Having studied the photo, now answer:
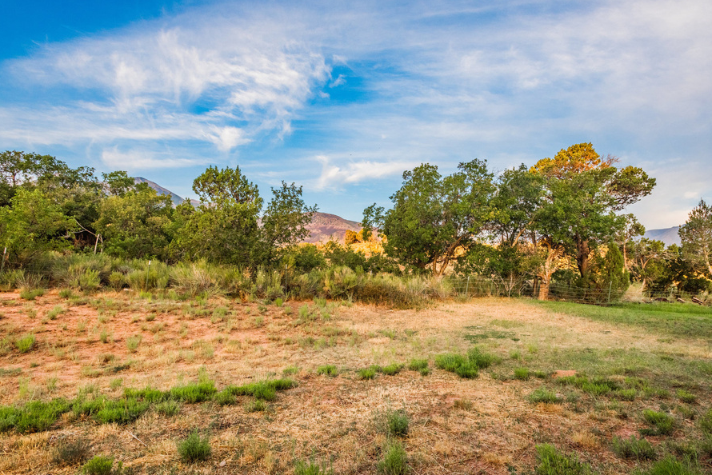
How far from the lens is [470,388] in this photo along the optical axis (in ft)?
16.9

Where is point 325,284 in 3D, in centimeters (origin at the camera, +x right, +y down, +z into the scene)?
(-122, 193, 1484)

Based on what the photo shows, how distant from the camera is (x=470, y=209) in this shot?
18.5 metres

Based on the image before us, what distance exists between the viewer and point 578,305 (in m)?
15.9

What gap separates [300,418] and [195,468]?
1.28m

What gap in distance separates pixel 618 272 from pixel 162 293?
22.6 metres

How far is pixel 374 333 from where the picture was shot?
9.22 m

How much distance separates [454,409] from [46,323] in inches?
364

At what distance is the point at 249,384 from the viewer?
5.26 meters

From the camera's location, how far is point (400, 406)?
14.7 feet

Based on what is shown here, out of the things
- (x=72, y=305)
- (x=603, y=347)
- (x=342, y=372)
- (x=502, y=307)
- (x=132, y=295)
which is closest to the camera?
(x=342, y=372)

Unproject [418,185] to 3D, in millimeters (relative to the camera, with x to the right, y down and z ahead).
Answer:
(3424, -2758, 19398)

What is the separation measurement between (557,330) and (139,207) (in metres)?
24.8

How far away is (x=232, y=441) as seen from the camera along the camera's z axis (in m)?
3.59

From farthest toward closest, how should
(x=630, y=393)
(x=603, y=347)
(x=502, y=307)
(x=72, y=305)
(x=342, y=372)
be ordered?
1. (x=502, y=307)
2. (x=72, y=305)
3. (x=603, y=347)
4. (x=342, y=372)
5. (x=630, y=393)

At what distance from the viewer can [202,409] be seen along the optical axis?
4415 millimetres

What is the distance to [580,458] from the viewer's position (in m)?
3.08

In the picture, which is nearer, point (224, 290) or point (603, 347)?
point (603, 347)

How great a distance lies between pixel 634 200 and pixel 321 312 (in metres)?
25.1

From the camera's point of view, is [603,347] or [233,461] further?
[603,347]

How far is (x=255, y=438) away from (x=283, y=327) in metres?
6.11

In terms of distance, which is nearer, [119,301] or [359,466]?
[359,466]

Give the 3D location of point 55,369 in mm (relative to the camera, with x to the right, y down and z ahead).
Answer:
(-4846, 2140, 6088)
